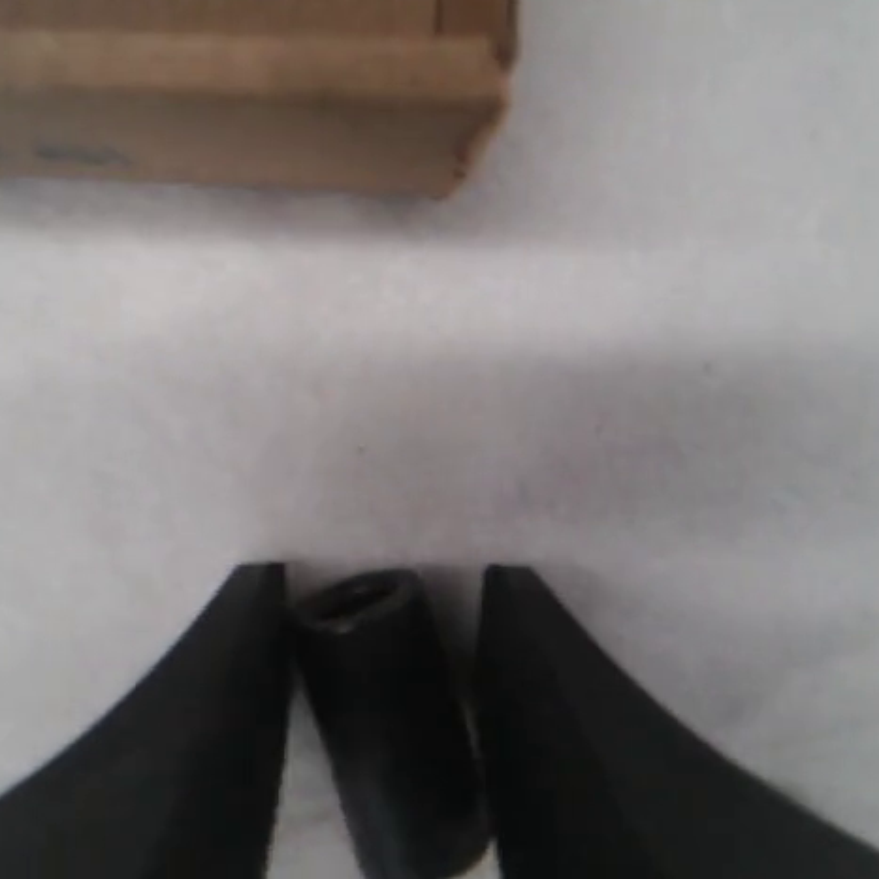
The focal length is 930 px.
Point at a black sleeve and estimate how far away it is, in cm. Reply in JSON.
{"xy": [386, 731], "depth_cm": 10.5}
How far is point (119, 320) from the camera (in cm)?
12.0
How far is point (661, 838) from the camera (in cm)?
6.3
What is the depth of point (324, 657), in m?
0.105
